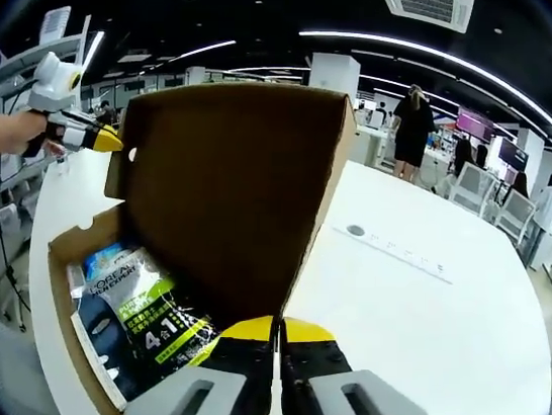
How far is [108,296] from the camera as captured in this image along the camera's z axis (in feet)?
0.506

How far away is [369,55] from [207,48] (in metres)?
4.088

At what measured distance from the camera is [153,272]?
196 millimetres

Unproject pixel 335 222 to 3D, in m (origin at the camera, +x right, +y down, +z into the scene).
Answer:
(0.132, 0.032, 0.465)

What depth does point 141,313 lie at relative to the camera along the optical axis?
15.0cm

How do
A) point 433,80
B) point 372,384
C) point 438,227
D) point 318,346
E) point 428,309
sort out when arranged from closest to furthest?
1. point 372,384
2. point 318,346
3. point 428,309
4. point 438,227
5. point 433,80

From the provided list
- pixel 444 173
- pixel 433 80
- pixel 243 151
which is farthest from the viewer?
pixel 433 80

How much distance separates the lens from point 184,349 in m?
0.136

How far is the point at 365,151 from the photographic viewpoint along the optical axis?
2777mm

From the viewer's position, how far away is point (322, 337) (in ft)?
0.257

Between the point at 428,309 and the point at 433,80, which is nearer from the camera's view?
the point at 428,309

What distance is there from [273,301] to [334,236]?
297 mm

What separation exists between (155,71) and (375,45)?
611.4 cm

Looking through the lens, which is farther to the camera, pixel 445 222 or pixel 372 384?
pixel 445 222

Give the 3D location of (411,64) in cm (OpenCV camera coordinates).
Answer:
(324.3, -349.3, 349.4)

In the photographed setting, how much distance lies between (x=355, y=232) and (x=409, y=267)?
142mm

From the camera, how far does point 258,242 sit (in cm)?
14.9

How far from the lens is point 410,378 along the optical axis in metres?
0.159

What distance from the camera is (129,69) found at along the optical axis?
4233mm

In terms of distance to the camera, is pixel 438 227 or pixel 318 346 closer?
pixel 318 346

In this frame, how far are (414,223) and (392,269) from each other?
24.5cm

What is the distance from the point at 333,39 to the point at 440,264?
5163mm

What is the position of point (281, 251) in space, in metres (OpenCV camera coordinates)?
(0.004, 0.029, 0.141)
